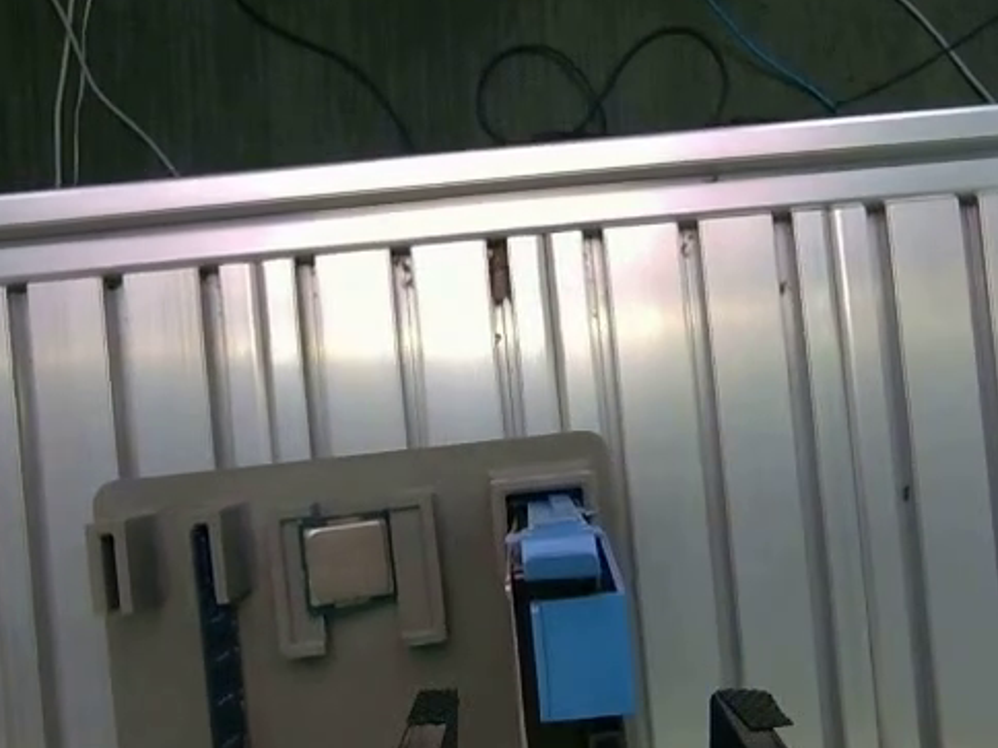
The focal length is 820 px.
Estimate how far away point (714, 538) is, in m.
0.340
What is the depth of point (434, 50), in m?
1.193
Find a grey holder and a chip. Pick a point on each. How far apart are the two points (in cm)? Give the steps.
Grey holder: at (460, 483), depth ≈ 32.8 cm
Chip: at (351, 563), depth ≈ 31.8 cm
Gap in the image plane ≈ 5.2 cm
Depth gap = 32.8 - 31.8 = 1.0 cm
Distance = sqrt(gap in the image plane^2 + depth gap^2) = sqrt(5.2^2 + 1.0^2) = 5.3 cm
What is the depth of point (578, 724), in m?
0.180
